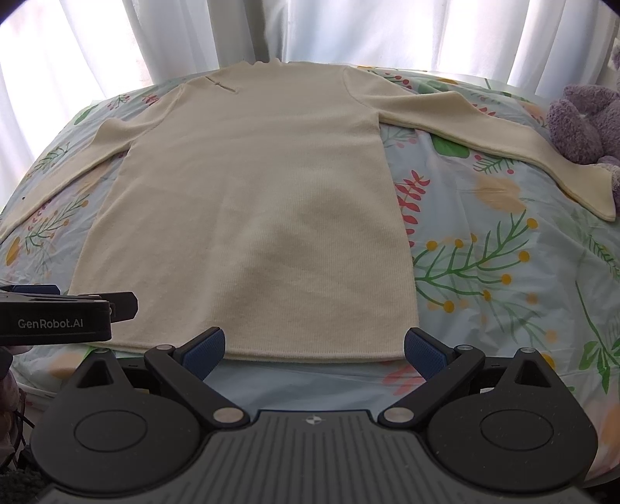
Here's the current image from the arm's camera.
What is the distance between the camera and the surface at (x=405, y=224)?
27.8 cm

closer one? the surface at (x=133, y=330) / the surface at (x=225, y=57)
the surface at (x=133, y=330)

quick q: the surface at (x=100, y=207) under 20 cm from the cam? Write 1 for yes and 0 for no.
0

What's the distance to the surface at (x=307, y=398) from the camera position?
20.1 cm

